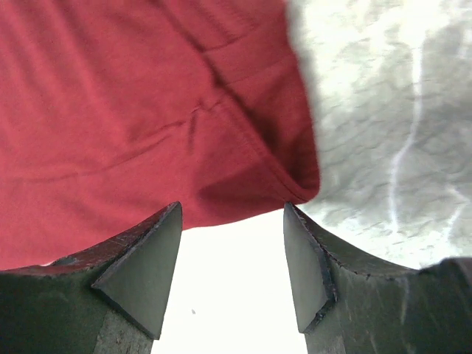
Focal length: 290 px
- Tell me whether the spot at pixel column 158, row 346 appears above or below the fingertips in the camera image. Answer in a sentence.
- In the camera image, the spot at pixel column 158, row 346 is below the fingertips.
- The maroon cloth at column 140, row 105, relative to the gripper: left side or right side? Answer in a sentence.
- Relative to my fingers, the maroon cloth at column 140, row 105 is on my left.
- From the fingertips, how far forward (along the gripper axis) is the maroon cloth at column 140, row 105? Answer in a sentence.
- To be level with the maroon cloth at column 140, row 105, the gripper must still advance 6.0 centimeters.
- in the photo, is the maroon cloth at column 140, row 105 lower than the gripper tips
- No.
